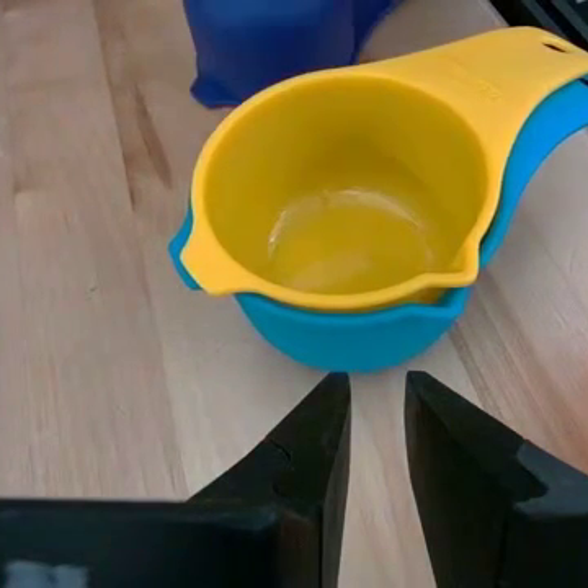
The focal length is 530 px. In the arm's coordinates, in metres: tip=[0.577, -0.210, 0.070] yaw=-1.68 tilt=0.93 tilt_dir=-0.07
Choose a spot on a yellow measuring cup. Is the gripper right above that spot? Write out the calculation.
Yellow measuring cup: pixel (337, 182)
Where the gripper would land: (371, 468)
Offset right in the picture ≈ -0.007 m
Offset up in the picture ≈ 0.092 m
Picture right, in the arm's axes = (cos(yaw), sin(yaw)) = (cos(-1.68), sin(-1.68)) = (-0.109, -0.994)
Picture up, in the arm's axes = (-sin(yaw), cos(yaw)) = (0.994, -0.109)
Move = offset right × picture right + offset up × picture up = -0.007 × (-0.109, -0.994) + 0.092 × (0.994, -0.109) = (0.092, -0.003) m
Target = tip + move = (0.577, -0.210) + (0.092, -0.003) = (0.669, -0.213) m
Distance to move = √(0.092² + (-0.003)²) = 0.092 m
Lined up (within 0.02 m)? 0.092 ≥ 0.02, so no
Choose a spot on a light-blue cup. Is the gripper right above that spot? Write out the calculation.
Light-blue cup: pixel (353, 329)
Where the gripper would land: (371, 468)
Offset right in the picture ≈ -0.003 m
Offset up in the picture ≈ 0.021 m
Picture right, in the arm's axes = (cos(yaw), sin(yaw)) = (cos(-1.68), sin(-1.68)) = (-0.109, -0.994)
Picture up, in the arm's axes = (-sin(yaw), cos(yaw)) = (0.994, -0.109)
Move = offset right × picture right + offset up × picture up = -0.003 × (-0.109, -0.994) + 0.021 × (0.994, -0.109) = (0.021, 0.001) m
Target = tip + move = (0.577, -0.210) + (0.021, 0.001) = (0.598, -0.209) m
Distance to move = √(0.021² + 0.001²) = 0.021 m
Lined up (within 0.02 m)? 0.021 ≥ 0.02, so no
